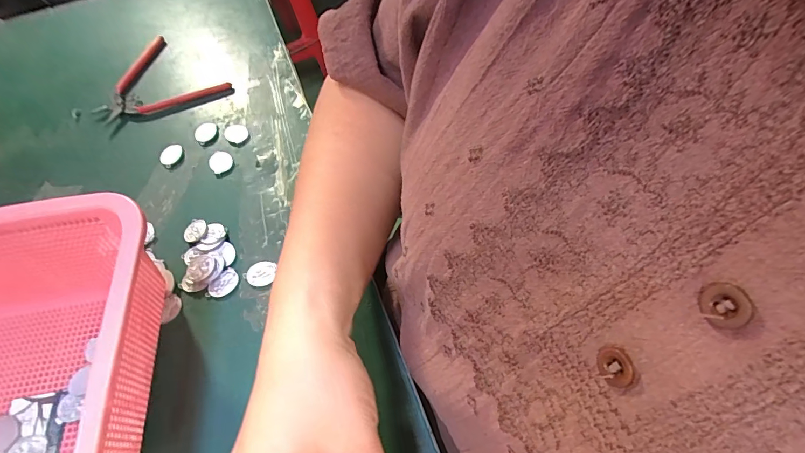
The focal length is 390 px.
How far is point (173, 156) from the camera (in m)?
0.397
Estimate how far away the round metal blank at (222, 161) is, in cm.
38.9
